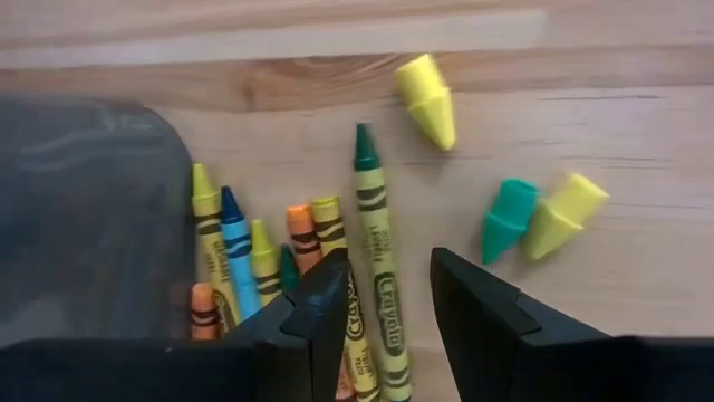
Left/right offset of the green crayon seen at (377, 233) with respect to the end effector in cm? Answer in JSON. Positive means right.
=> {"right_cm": -0.5}
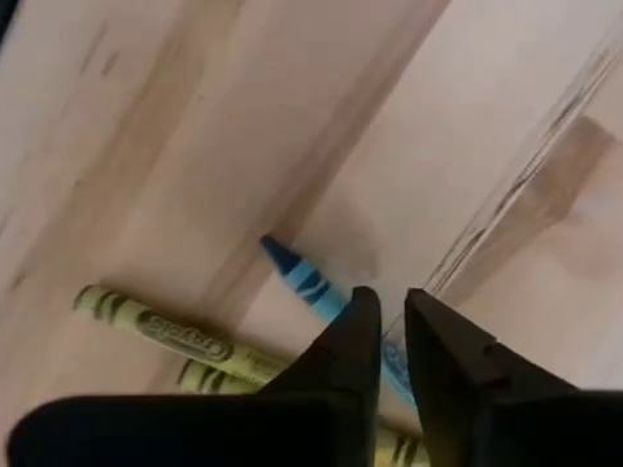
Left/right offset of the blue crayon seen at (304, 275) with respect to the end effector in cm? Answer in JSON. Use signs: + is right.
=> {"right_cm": -2.5}
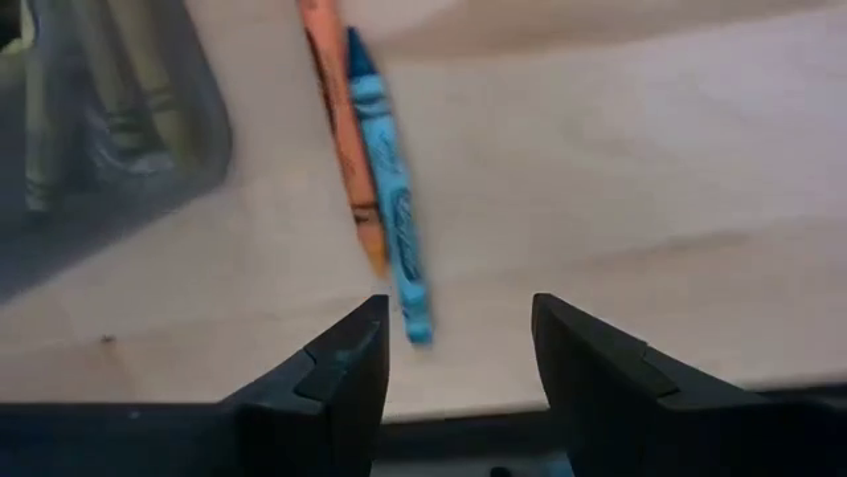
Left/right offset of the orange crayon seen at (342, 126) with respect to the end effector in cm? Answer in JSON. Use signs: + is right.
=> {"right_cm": -3.5}
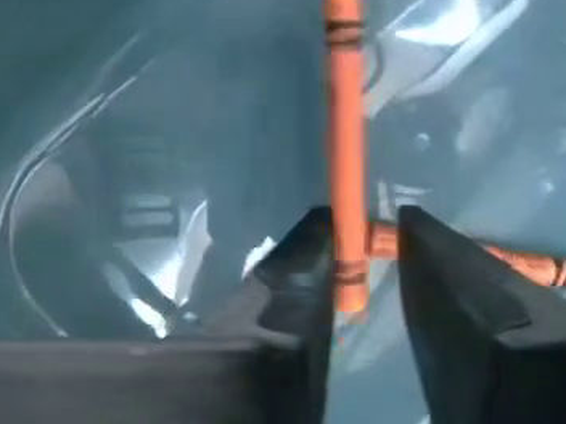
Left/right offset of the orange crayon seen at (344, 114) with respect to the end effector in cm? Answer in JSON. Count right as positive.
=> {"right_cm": -0.5}
